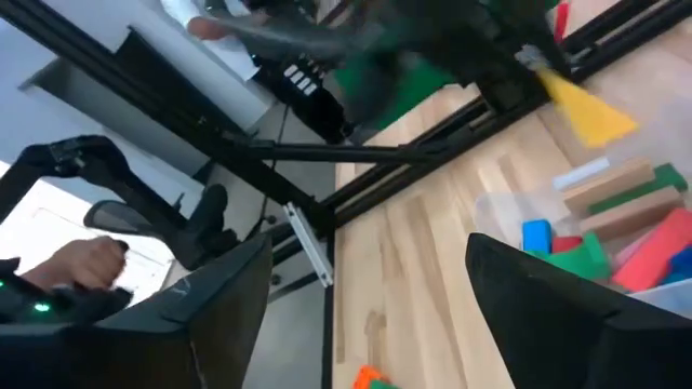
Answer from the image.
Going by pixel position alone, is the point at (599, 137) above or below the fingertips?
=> above
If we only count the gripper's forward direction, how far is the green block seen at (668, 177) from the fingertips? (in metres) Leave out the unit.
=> 0.190
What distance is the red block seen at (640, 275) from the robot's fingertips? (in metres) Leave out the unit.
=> 0.276
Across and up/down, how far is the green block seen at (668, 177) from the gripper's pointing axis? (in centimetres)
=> 26.9 to the right; 3.9 down
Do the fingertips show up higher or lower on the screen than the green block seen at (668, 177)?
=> lower
